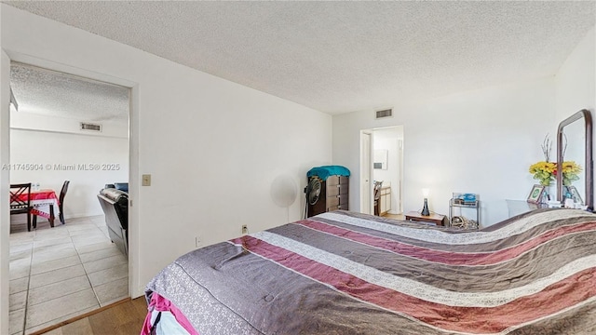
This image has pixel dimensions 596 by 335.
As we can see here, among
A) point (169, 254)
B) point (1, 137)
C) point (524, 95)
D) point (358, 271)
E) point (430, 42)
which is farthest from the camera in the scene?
point (524, 95)

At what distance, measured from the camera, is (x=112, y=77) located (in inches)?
80.7

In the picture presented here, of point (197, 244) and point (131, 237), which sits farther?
point (197, 244)

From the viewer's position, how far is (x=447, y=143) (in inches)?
138

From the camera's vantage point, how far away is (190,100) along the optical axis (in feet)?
8.51

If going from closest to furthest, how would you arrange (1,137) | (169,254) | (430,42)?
(1,137), (430,42), (169,254)

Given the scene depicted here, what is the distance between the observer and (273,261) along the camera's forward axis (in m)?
1.25

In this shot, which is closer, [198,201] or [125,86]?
[125,86]

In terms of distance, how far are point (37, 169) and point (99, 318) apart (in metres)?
5.53

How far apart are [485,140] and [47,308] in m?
5.20

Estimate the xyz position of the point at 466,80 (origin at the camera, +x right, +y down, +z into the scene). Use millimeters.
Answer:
(2131, -1104, 2879)

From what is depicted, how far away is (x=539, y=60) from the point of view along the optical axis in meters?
2.32

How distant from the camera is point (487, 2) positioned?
153 centimetres

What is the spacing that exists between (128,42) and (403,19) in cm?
238

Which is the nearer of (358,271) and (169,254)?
(358,271)

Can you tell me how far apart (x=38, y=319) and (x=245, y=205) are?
2.04 metres

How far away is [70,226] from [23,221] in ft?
3.27

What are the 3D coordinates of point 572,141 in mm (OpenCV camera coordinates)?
(2555, -239, 2115)

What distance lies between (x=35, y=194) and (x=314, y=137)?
18.3ft

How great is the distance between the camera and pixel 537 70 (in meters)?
2.56

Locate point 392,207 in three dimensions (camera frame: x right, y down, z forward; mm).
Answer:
(2524, 1082, 6062)

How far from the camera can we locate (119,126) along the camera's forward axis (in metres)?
5.98

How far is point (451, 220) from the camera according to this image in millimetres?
3342
